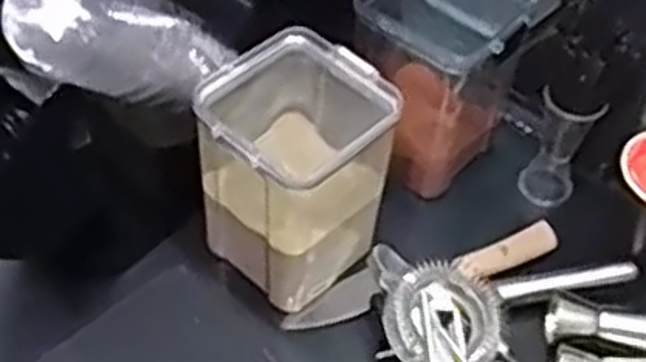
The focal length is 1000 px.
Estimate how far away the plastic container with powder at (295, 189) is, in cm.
73.1
